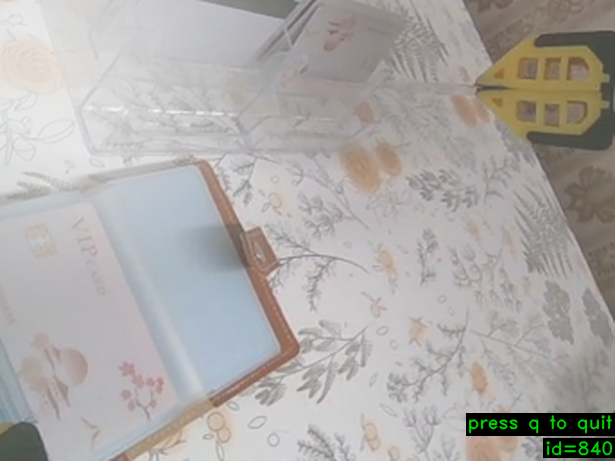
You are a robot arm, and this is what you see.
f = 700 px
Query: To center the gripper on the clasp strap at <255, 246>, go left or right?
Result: Left, I think.
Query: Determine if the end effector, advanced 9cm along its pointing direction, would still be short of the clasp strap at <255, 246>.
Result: yep
